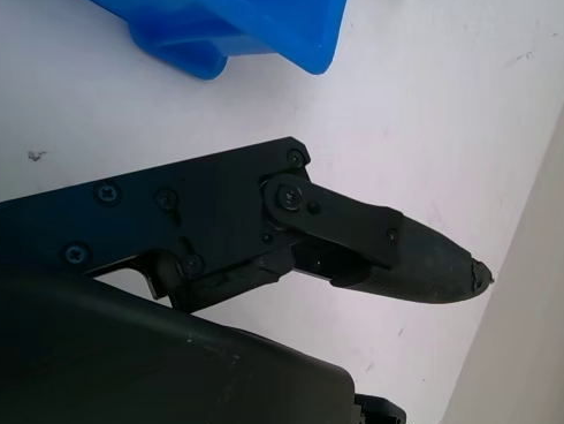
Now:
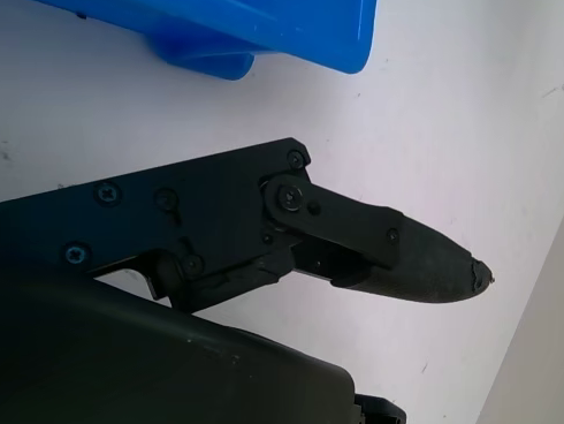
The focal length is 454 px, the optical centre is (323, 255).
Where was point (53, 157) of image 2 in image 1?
[22, 124]
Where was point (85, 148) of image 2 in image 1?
[53, 115]
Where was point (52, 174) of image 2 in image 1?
[22, 141]
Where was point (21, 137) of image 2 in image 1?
out of view
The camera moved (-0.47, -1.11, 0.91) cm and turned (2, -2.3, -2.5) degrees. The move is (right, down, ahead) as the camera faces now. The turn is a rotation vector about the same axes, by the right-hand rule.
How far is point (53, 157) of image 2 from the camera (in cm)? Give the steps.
Match in image 1: (22, 124)
Lens distortion: small
Corrected for the turn = (22, 124) rotated by (-2, 2.3, 2.5) degrees = (56, 132)
Parallax in y = 132 - 157 = -25 px
Pixels from centre = 132 - 255 = -123 px
Depth = (focal length * move down - pixels from centre * move ahead) / parallax = (454 * (-1.11) - (-123) * 0.91) / (-25) = (-503.94 - (-111.93)) / (-25) = -392.01 / (-25) = 15.7 cm
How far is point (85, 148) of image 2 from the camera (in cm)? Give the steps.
Match in image 1: (53, 115)
Lens distortion: small
Corrected for the turn = (53, 115) rotated by (-2, 2.3, 2.5) degrees = (85, 124)
Parallax in y = 124 - 148 = -24 px
Pixels from centre = 124 - 255 = -131 px
Depth = (focal length * move down - pixels from centre * move ahead) / parallax = (454 * (-1.11) - (-131) * 0.91) / (-24) = (-503.94 - (-119.21)) / (-24) = -384.73 / (-24) = 16.0 cm
